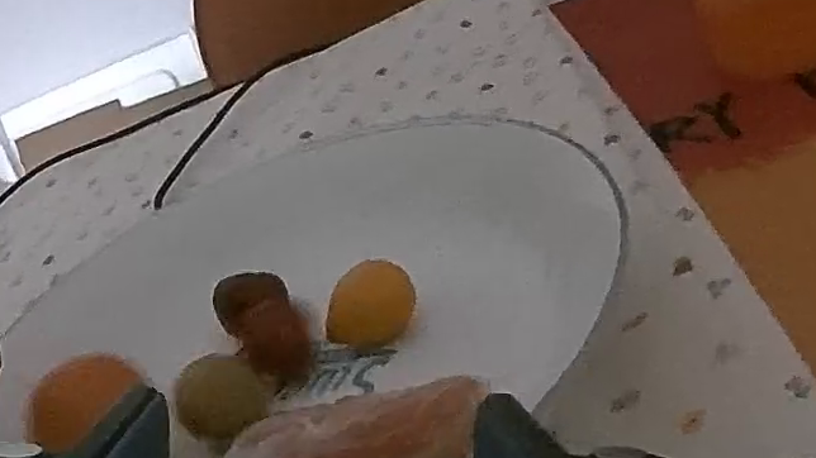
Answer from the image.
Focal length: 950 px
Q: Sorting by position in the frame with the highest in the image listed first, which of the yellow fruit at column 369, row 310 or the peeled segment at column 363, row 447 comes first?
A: the yellow fruit
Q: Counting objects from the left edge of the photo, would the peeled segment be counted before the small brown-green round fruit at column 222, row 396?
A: no
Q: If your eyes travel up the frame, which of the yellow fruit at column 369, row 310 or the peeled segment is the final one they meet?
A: the yellow fruit
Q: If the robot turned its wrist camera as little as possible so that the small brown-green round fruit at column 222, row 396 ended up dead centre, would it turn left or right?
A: left
